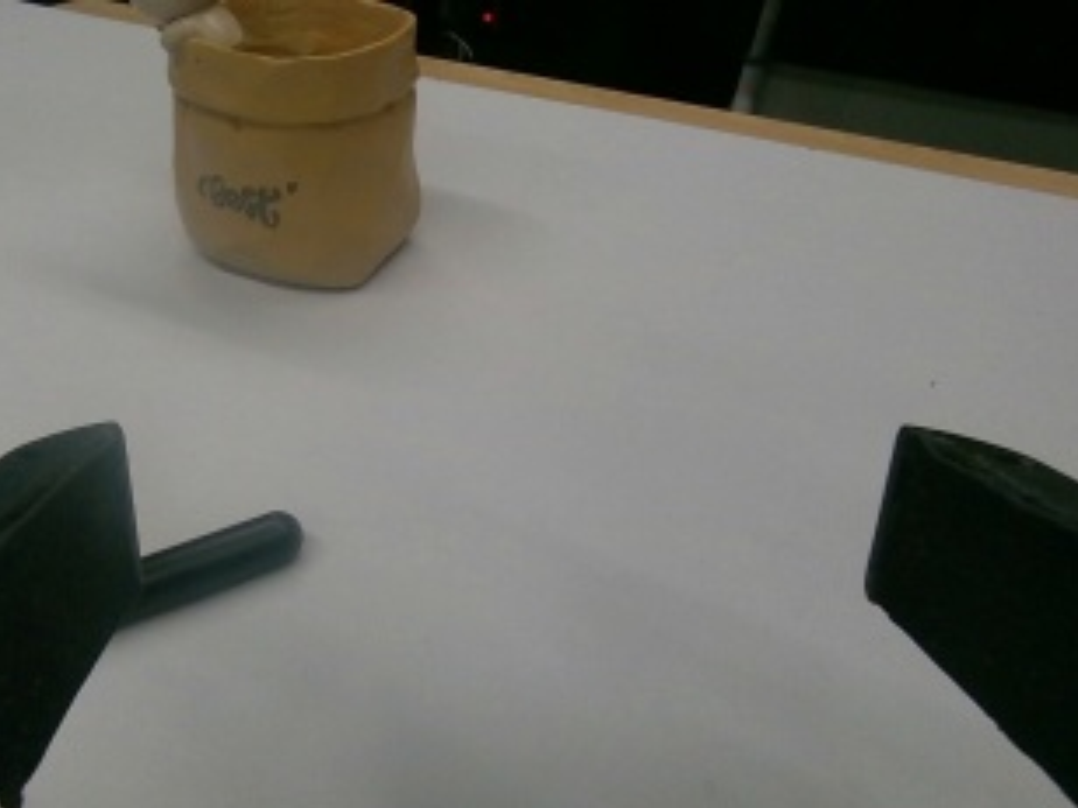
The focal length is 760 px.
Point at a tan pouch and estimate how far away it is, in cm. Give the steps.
Location: (295, 176)
Endpoints: (175, 146), (409, 140)
Size in pixels = sqrt((409 - 175)**2 + (146 - 140)**2) = 234 px
True size ~ 7.5 cm
Distance from the camera = focal length * true size / size in pixels = 760 * 7.5 / 234 = 24.4 cm
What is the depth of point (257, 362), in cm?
23.0
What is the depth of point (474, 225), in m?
0.297
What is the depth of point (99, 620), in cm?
7.9
